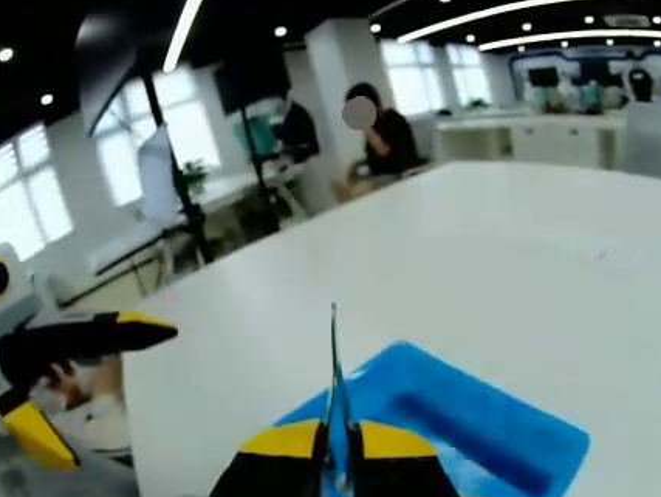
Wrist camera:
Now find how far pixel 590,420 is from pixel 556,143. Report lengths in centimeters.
253.2 cm
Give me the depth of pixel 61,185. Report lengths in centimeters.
300.2 cm
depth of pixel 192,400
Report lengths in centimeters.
31.2 cm
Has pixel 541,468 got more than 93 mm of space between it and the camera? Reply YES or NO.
YES
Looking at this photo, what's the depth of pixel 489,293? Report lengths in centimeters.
36.2 cm
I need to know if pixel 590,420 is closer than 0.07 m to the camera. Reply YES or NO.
NO
